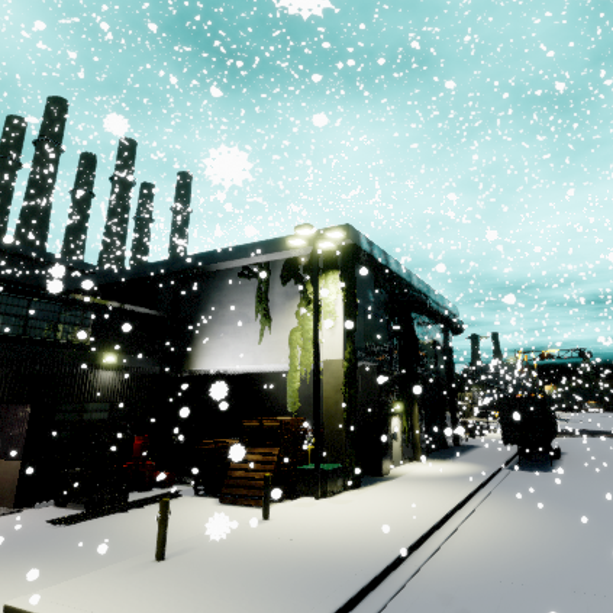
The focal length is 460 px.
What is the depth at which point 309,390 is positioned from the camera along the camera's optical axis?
82.6 ft

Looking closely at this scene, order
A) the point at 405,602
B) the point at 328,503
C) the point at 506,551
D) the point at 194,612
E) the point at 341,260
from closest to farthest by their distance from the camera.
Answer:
the point at 194,612 < the point at 405,602 < the point at 506,551 < the point at 328,503 < the point at 341,260

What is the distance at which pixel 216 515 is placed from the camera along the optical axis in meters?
2.30

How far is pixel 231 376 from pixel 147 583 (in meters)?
18.3

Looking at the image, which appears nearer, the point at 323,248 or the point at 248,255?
the point at 323,248

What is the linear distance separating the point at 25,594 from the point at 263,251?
49.1ft

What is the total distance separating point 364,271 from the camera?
278 inches

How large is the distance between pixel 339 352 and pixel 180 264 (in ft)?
33.5

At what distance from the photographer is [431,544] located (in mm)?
12239

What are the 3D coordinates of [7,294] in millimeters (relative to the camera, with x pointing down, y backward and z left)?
(-557, -17689, 10876)

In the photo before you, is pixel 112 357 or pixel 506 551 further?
pixel 112 357

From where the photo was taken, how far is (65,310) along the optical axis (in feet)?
64.5

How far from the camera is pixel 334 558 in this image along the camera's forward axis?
10.7 meters

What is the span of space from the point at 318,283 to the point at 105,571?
11.3 metres

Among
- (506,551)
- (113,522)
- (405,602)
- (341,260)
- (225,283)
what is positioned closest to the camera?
(405,602)

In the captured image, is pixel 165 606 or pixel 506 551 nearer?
pixel 165 606

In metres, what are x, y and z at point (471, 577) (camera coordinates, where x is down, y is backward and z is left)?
(5.49, -10.17, -3.45)

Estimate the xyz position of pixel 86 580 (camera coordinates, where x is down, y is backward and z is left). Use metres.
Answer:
(5.20, -9.97, 4.22)

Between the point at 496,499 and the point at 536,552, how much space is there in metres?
6.55

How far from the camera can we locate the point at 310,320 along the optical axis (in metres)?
21.0

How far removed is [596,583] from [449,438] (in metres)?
26.6

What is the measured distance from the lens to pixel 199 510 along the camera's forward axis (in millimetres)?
16714

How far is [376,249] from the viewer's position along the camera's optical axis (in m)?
22.6
